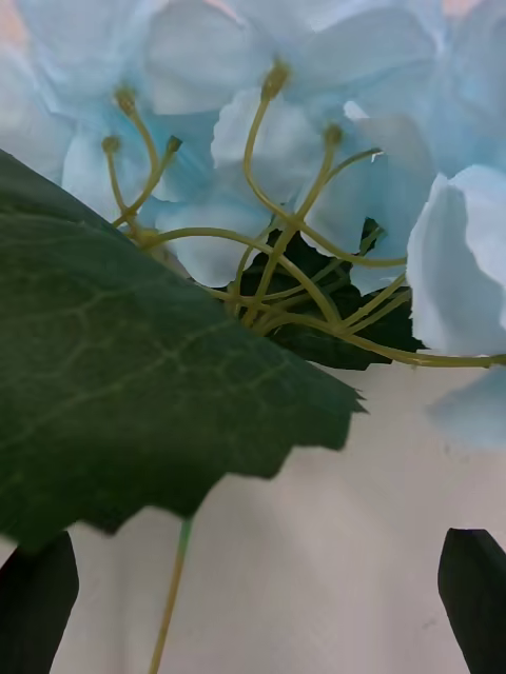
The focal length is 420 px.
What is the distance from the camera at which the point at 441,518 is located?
14.4cm

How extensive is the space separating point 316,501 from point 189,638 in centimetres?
6.6

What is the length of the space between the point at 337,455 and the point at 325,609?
0.173 feet

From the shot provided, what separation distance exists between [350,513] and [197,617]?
0.215 feet

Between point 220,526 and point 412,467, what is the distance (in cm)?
7.2

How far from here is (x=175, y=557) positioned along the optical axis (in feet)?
0.488

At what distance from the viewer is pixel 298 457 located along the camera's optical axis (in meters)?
0.150

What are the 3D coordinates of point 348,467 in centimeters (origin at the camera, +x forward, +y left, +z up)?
(14.8, -3.6, -4.6)

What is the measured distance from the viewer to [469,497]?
144 millimetres

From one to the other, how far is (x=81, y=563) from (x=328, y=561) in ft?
0.294

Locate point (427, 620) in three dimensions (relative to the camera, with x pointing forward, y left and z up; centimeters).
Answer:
(14.0, -6.1, -9.7)

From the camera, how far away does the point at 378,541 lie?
0.473ft

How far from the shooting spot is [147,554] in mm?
149

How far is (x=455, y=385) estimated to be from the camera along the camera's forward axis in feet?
0.491

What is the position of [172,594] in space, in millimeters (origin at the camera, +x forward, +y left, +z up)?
(147, 27, -92)

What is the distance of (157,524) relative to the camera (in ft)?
0.494

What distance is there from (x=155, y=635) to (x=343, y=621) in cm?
6.6

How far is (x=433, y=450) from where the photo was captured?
0.147 metres
